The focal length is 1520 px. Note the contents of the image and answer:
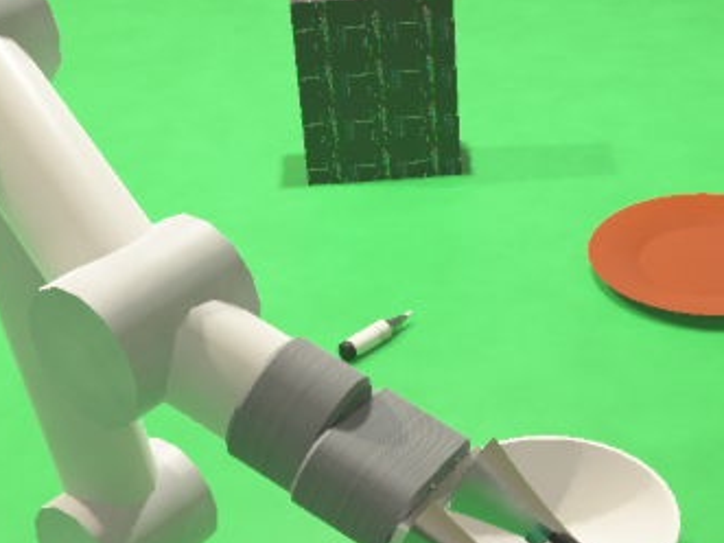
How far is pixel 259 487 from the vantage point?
1.20 metres

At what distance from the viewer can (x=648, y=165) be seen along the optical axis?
1616 millimetres

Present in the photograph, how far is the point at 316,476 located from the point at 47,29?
0.31 m

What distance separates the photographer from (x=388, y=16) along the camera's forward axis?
153.6cm

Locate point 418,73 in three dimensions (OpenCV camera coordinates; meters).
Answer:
(0.058, -0.203, 1.568)

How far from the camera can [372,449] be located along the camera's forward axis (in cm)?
69.6

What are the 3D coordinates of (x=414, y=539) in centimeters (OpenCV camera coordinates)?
(2.3, 11.7, 66.2)

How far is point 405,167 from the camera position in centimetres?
162.3

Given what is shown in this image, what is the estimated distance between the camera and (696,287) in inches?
54.80

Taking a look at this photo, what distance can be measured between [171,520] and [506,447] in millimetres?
286

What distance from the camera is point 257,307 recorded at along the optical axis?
0.76 meters

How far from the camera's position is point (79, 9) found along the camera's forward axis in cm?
214.2

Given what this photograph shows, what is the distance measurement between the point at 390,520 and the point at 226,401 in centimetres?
9.9

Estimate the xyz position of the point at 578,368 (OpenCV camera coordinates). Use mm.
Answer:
(186, 83, 1302)

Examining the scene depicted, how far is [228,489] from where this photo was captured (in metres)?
1.20
